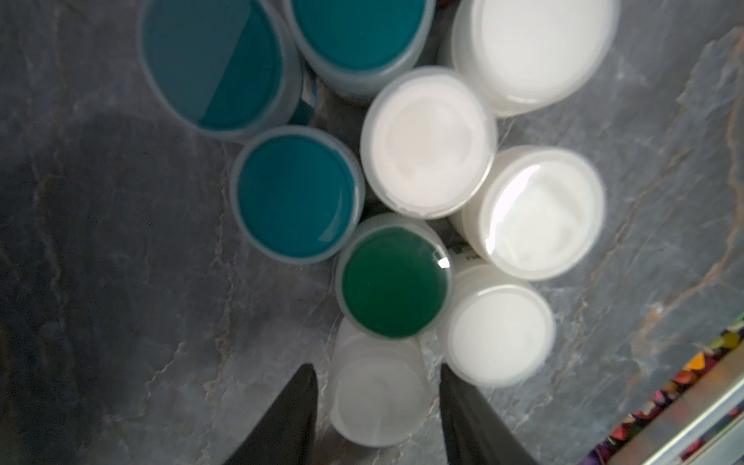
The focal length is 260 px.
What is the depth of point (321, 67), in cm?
6.2
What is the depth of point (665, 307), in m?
0.110
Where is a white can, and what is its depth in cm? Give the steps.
Location: (376, 396)
Edge pixels: (328, 375), (431, 404)
Size in pixels = sqrt((431 - 328)^2 + (404 - 375)^2) = 107 px
True size: about 3.4 cm
Depth = focal length * true size / size in pixels = 260 * 3.4 / 107 = 8.3 cm
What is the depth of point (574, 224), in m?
0.067
